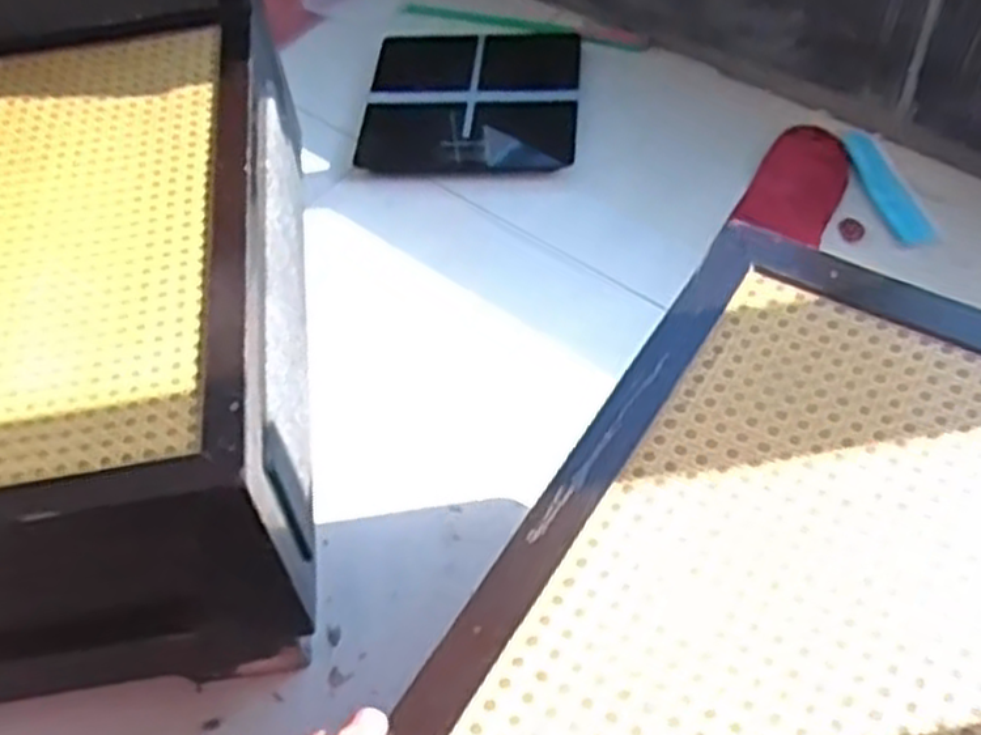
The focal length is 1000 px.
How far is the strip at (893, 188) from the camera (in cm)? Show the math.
Opposite edges: (849, 129), (922, 245)
Actual size ~ 14.7 cm
Size in pixels = sqrt((922 - 849)**2 + (245 - 129)**2) = 137 px
Depth = focal length * actual size / size in pixels = 1000 * 14.7 / 137 = 107.3 cm
